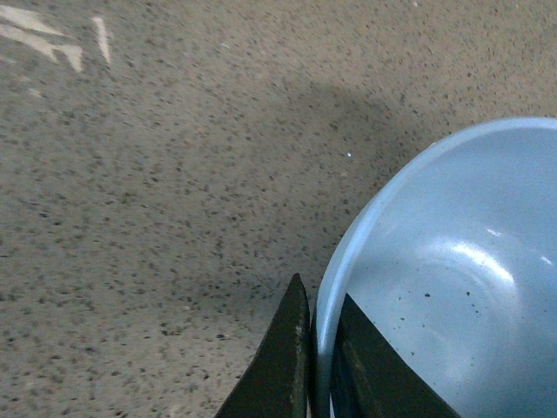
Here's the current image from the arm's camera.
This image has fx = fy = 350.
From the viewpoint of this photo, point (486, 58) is 22.5 cm away.
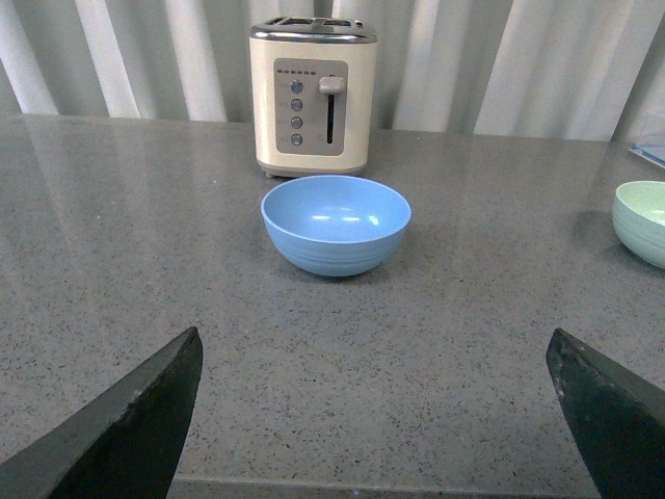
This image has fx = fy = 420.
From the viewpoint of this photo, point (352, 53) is 45.7 cm away.
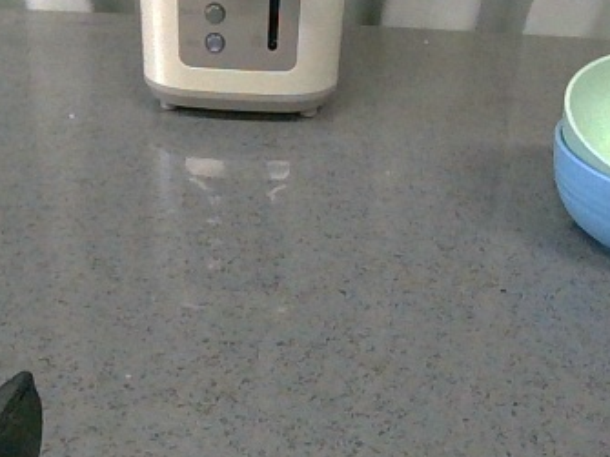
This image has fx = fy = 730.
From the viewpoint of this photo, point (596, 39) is 81.2 cm away.
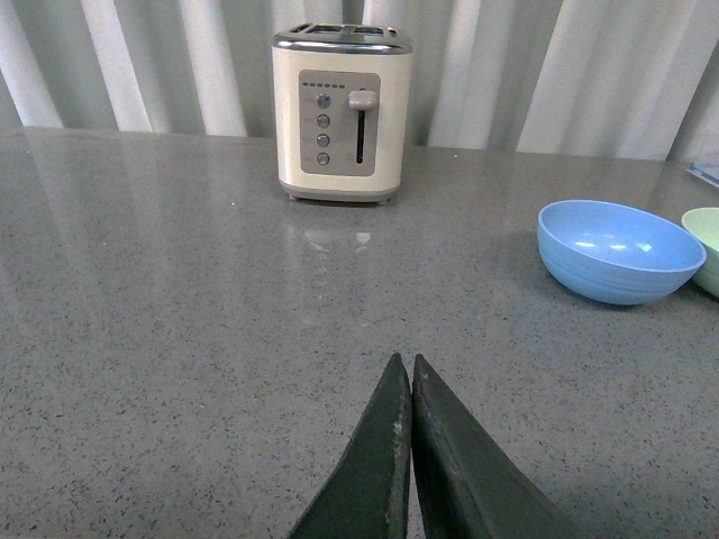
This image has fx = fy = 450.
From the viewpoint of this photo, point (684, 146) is 77.8 cm away.
